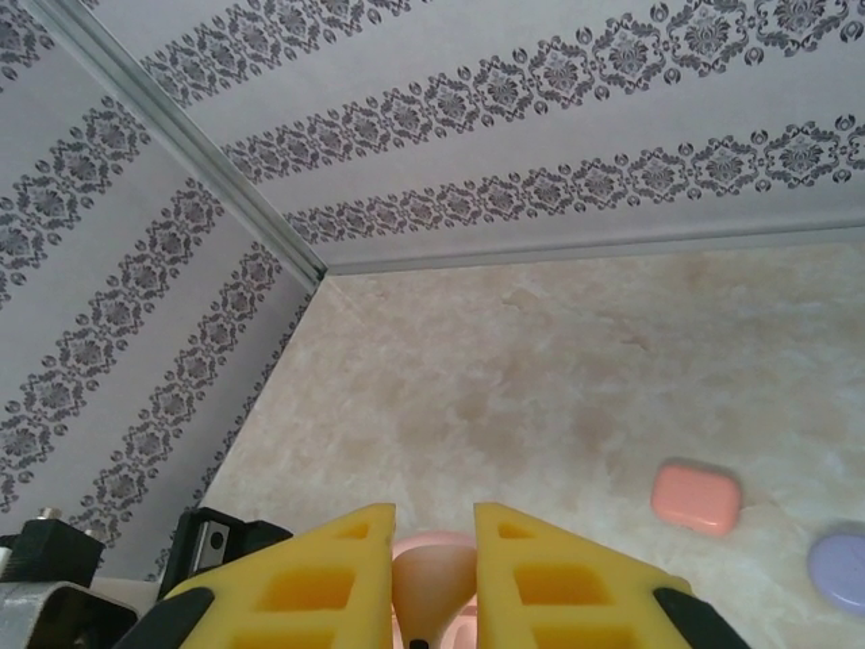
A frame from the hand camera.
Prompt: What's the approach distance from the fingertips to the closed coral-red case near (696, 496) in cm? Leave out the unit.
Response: 23.2

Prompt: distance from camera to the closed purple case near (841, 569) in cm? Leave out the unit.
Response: 33.1

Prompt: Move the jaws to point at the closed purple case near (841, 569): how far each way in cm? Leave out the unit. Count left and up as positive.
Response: -25.7, -20.7

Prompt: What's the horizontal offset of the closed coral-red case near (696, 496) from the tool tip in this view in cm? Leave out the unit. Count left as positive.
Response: -19.8

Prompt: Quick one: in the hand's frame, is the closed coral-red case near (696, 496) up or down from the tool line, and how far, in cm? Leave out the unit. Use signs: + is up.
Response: -21.2

